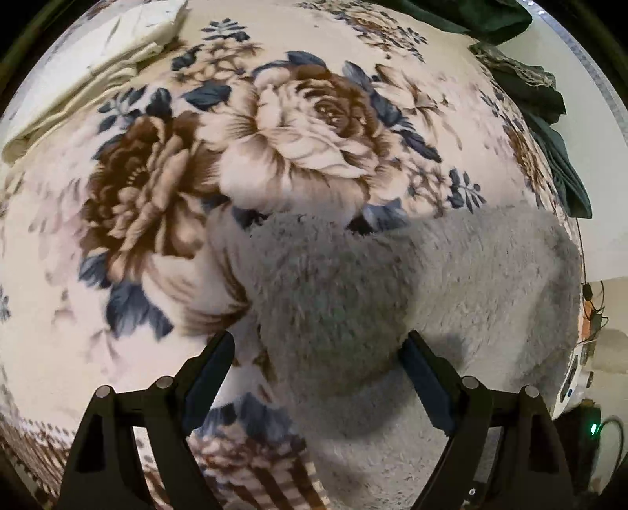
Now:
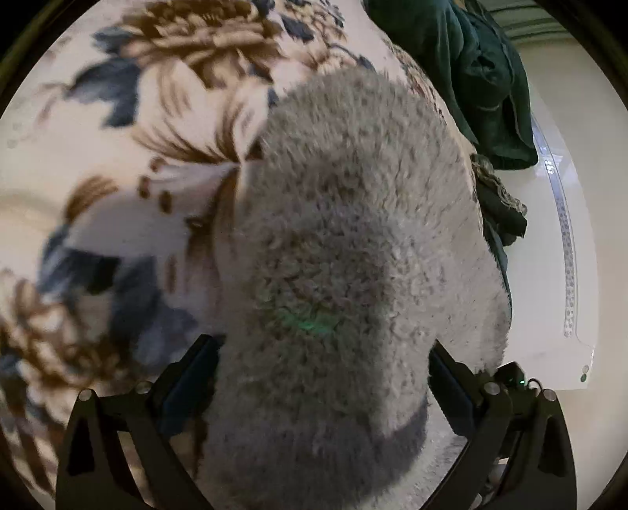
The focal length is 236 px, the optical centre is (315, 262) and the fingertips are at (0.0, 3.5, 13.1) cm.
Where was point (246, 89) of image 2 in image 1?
[217, 230]
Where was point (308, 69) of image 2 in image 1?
[250, 138]
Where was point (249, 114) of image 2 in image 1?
[235, 250]
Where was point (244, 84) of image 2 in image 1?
[212, 228]
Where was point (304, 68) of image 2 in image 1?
[246, 141]
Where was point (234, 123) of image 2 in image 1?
[232, 269]
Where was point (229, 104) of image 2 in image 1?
[217, 257]
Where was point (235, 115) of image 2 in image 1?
[227, 262]
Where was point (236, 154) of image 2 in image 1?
[247, 296]
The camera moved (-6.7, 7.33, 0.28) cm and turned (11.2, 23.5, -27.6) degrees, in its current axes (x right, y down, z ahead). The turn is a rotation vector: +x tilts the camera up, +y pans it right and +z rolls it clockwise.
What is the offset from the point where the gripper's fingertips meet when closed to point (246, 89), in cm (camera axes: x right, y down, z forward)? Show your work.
Same point in image 1: (217, 230)
Lens distortion: too large to triangulate
Depth by eye ≈ 12.0 cm
Right of the camera ≈ -4.6 cm
Down from the camera ≈ -11.5 cm
Offset = (right, down, depth) - fingertips = (-4.6, -11.5, 12.0) - (0.0, 3.5, 13.1) = (-4.6, -15.0, -1.1) cm
Would closing now pinch that exact spot? no
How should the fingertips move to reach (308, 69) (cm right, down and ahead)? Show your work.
Same point in image 1: (250, 138)
Lens distortion: large, but it has little effect on this depth
Corrected for the turn = (250, 138) rotated by (-11.2, -23.5, 27.6) degrees = (208, 137)
Disparity in x = 208 - 308 = -100 px
Pixels from centre = 208 - 315 = -107 px
Depth = (focal length × move right - pixels from centre × move ahead) / disparity = (236 × (-6.7) - (-107) × 0.28) / (-100) = (-1581.2 - (-29.96)) / (-100) = -1551.24 / (-100) = 15.5 cm
Right of the camera ≈ -0.7 cm
Down from the camera ≈ -17.0 cm
Offset = (right, down, depth) - fingertips = (-0.7, -17.0, 15.5) - (0.0, 3.5, 13.1) = (-0.7, -20.5, 2.4) cm
Would closing now pinch that exact spot? no
